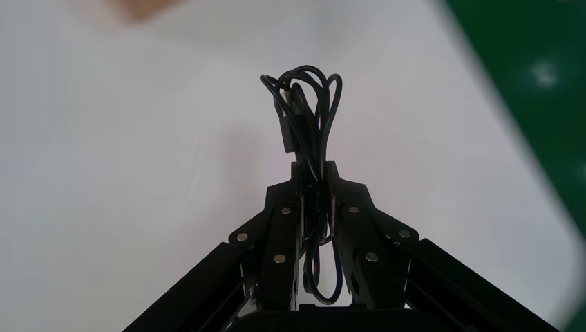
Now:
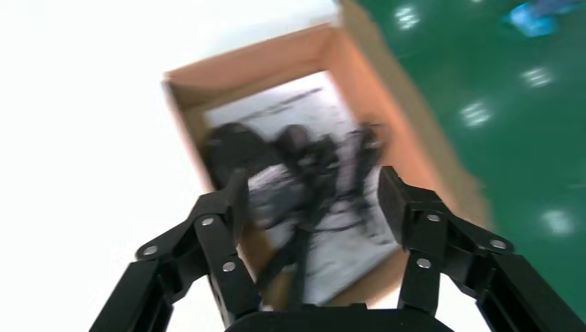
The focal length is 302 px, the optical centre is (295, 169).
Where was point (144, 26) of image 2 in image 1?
out of view
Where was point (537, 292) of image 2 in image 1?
on the gripper
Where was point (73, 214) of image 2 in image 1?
out of view
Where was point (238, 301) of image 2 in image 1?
on the gripper
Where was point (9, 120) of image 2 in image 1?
out of view
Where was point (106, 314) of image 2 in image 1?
on the gripper
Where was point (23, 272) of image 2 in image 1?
out of view
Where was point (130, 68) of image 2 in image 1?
out of view
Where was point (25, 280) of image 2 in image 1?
out of view
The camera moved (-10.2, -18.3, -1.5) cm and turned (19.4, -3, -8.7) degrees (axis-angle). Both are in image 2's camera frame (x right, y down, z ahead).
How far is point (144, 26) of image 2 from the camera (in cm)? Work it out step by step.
Same point in image 1: out of view, so can't triangulate
Estimated depth ≈ 30.8 cm
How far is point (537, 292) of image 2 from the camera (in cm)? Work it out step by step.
Same point in image 1: it moves with the camera, so can't triangulate
Estimated depth ≈ 8.0 cm
